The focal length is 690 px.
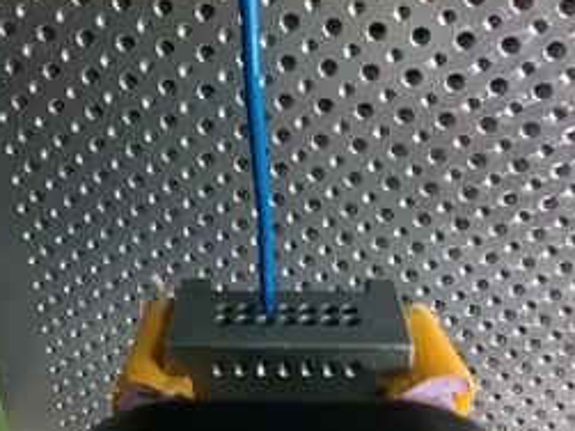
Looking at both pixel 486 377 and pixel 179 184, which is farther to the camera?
pixel 486 377

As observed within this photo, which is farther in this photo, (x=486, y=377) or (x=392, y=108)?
(x=486, y=377)

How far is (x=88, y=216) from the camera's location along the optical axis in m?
0.409

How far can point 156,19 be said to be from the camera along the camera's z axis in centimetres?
33.0

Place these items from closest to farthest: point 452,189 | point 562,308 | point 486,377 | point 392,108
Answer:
1. point 392,108
2. point 452,189
3. point 562,308
4. point 486,377

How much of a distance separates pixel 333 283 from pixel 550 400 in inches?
6.47

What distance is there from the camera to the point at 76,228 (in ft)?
1.364

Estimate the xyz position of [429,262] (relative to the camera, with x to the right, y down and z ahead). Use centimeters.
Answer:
(8.1, 2.7, 39.3)

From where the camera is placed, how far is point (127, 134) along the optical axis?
0.368 meters

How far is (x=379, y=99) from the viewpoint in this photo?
0.340 m

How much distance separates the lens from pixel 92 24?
1.102ft

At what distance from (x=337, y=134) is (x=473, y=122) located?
0.218ft

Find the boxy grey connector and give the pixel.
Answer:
(289, 328)

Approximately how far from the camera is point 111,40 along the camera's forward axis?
1.113ft

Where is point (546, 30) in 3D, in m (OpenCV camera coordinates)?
(0.115, -0.082, 0.311)

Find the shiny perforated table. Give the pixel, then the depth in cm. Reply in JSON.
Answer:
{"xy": [534, 163], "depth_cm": 34.9}

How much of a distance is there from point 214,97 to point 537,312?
223 millimetres

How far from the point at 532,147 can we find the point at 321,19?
12.2 centimetres

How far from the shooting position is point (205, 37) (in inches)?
13.06
